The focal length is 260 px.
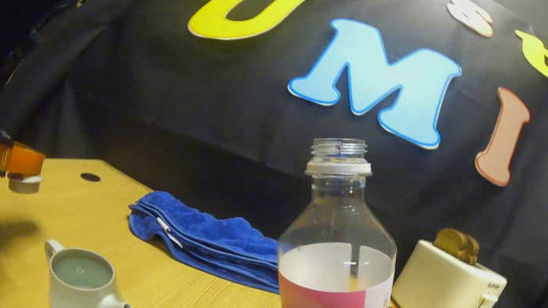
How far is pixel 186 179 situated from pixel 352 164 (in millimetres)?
553

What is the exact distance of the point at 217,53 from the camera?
60.9 cm

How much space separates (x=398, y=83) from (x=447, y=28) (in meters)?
0.308

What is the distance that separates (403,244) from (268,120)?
438 mm

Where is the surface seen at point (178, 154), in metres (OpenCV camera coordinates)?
(-0.243, -0.010, 0.606)

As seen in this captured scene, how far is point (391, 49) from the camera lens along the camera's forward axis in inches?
20.52

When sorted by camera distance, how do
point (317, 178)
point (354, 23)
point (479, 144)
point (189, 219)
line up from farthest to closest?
point (354, 23) > point (479, 144) > point (189, 219) > point (317, 178)

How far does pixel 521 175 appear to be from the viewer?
41.5 centimetres

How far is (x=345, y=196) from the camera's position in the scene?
0.104 m

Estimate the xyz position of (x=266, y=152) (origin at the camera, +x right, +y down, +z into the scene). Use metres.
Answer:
(-0.017, -0.004, 0.548)

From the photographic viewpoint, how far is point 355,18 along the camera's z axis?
552mm

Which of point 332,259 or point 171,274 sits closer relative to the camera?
point 332,259

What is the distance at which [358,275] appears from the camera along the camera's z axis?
8.7 cm

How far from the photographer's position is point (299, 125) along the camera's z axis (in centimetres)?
53.7

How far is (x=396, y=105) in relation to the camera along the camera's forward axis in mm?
500

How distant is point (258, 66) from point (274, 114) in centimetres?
15.1

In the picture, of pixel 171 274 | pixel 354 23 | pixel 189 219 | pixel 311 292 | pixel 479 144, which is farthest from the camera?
pixel 354 23

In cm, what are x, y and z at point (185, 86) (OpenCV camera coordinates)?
(-24.4, -21.1, 62.4)

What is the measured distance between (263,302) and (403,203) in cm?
39.3

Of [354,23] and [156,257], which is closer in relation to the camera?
[156,257]

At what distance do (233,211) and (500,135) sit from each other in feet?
2.321

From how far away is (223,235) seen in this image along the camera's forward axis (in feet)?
1.153

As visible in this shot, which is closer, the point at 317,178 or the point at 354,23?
the point at 317,178
